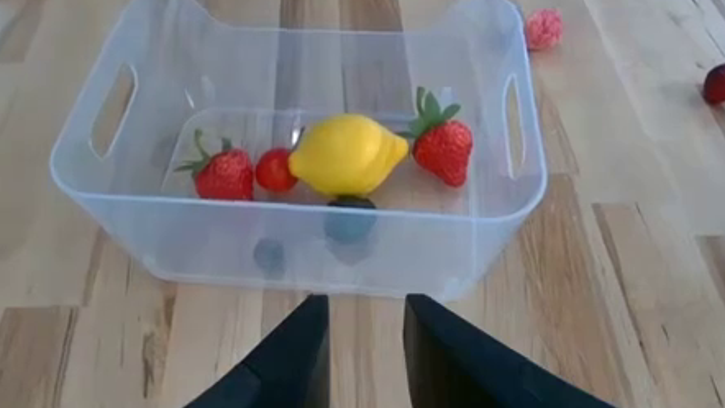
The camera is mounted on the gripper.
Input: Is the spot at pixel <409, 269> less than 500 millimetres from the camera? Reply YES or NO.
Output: YES.
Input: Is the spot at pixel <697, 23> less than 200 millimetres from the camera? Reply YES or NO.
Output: NO.
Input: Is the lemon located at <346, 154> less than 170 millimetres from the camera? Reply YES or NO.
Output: NO.
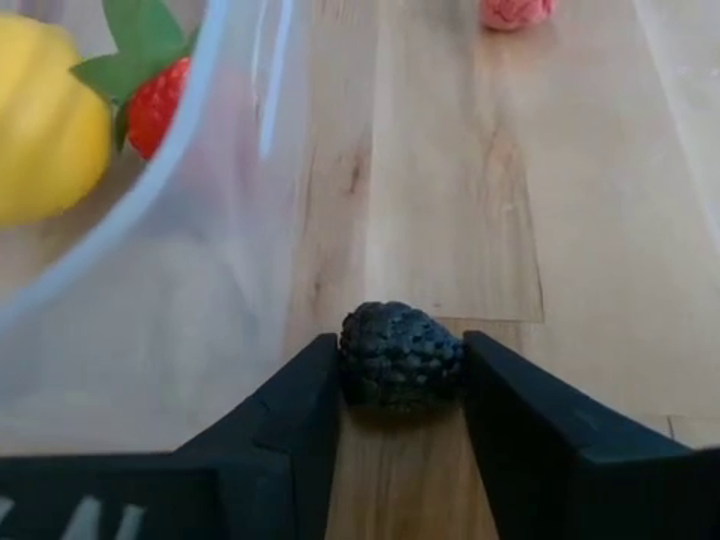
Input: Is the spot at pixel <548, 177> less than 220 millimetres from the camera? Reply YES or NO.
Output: YES.
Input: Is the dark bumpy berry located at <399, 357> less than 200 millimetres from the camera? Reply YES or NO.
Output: YES.
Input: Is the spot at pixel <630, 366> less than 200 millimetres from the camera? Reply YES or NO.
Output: YES.
